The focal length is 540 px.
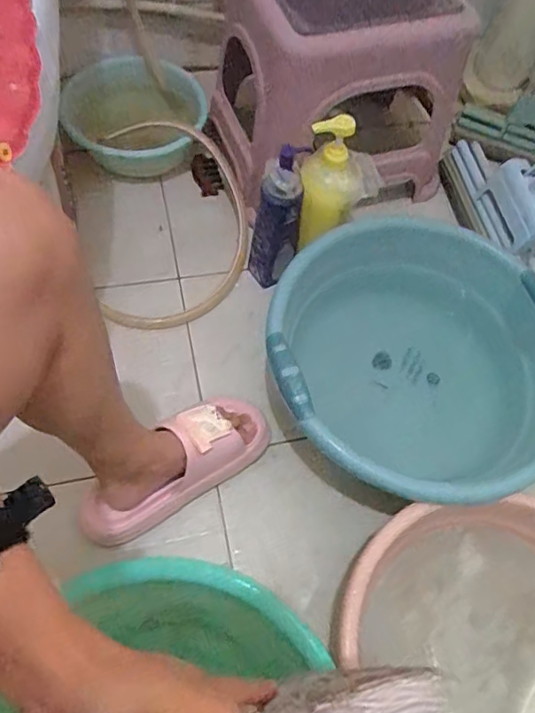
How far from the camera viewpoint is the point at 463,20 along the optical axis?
0.696 m

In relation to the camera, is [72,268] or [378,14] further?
[378,14]

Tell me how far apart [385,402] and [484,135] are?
48.5cm

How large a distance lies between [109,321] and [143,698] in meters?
0.568

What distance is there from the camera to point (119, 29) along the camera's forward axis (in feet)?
2.629

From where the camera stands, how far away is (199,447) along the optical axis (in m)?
0.626

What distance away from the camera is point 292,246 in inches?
29.83

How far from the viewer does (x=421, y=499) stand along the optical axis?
1.923 feet

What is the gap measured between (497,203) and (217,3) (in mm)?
514

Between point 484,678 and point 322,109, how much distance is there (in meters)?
0.678

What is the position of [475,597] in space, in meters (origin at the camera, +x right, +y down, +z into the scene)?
(0.229, 0.266, 0.600)

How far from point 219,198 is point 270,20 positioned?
0.268m

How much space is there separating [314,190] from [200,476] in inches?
15.26

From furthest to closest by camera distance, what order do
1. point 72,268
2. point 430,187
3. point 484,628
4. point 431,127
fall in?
point 430,187
point 431,127
point 484,628
point 72,268

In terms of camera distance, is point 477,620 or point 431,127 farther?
point 431,127

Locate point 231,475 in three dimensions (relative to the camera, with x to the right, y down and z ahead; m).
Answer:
(-0.046, 0.151, 0.693)

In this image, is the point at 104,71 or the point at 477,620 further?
the point at 104,71

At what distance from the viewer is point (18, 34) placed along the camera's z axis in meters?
0.480

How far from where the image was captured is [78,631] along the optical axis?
0.254m

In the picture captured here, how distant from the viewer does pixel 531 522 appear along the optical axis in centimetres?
61.2

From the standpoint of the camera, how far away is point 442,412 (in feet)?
2.410

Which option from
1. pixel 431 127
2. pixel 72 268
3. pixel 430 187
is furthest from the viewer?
pixel 430 187

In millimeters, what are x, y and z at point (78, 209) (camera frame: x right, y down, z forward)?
(-273, -212, 786)
